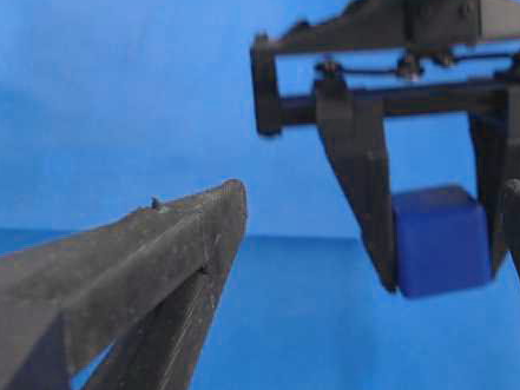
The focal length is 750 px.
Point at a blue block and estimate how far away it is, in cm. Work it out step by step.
Position in the image: (441, 227)
Opposite edges: (436, 188), (446, 291)
Span in the image = √((446 − 436)² + (291 − 188)²) = 103 px
Physical span ≈ 4.3 cm
Depth = focal length × physical span / span in the image = 750 × 4.3 / 103 = 31.3 cm
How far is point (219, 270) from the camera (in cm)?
15.1
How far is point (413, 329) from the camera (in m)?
0.398
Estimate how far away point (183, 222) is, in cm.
13.0
